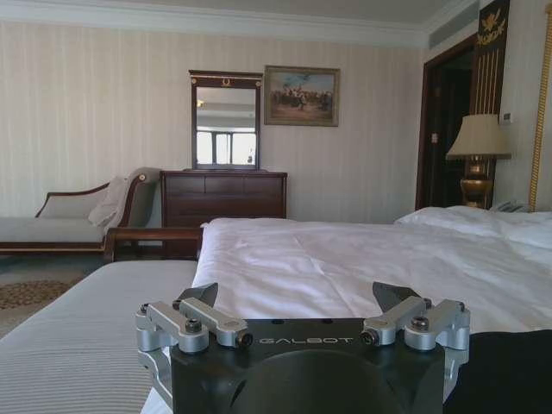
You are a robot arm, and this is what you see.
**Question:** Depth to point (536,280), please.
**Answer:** 80cm

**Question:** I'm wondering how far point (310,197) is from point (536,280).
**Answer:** 295cm

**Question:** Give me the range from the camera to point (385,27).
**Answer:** 362cm

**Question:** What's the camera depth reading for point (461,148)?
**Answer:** 249cm

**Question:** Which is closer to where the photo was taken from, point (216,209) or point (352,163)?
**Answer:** point (216,209)

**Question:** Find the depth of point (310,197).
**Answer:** 372cm

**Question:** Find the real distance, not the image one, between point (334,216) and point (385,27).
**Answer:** 210cm

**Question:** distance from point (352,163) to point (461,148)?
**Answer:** 136cm

